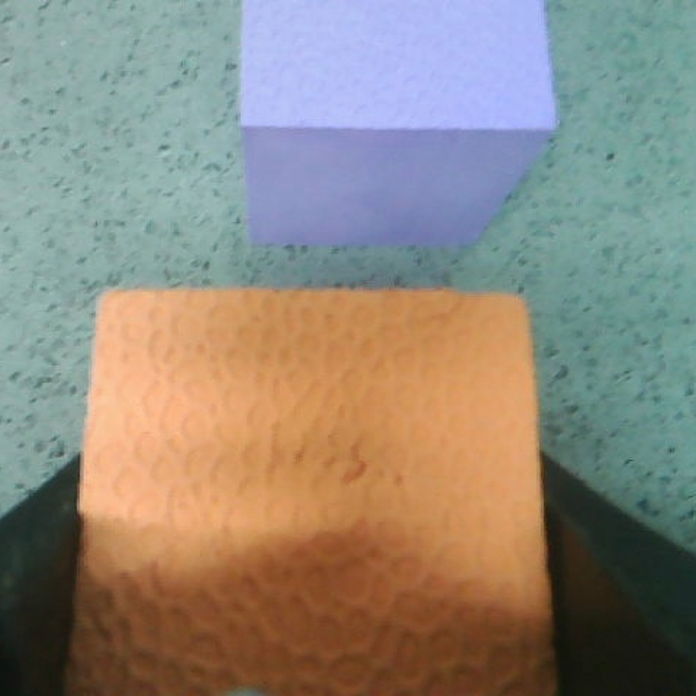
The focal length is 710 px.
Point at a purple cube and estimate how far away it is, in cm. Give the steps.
Pixel: (396, 116)
Opposite edges: (241, 122), (556, 122)
Size in pixels = 556 − 241 = 315 px
Actual size ≈ 6.0 cm
Depth = focal length × actual size ÷ size in pixels = 710 × 6.0 ÷ 315 = 13.5 cm
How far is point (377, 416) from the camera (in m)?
0.092
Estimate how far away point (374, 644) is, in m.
0.085
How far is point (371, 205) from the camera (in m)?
0.167
